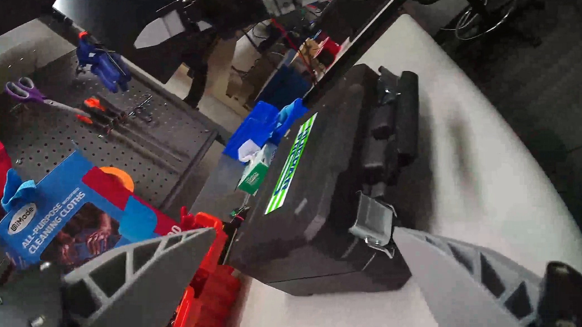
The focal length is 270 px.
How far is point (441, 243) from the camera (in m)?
0.087
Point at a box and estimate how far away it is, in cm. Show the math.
Location: (257, 167)
Edges: (245, 191), (270, 142)
Span in the image = √((270 - 245)² + (191 - 142)²) = 55 px
Actual span ≈ 15.9 cm
Distance from the camera = focal length × actual span / span in the image = 270 × 15.9 / 55 = 78.1 cm
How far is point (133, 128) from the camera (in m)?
0.711
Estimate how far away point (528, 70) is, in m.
1.306
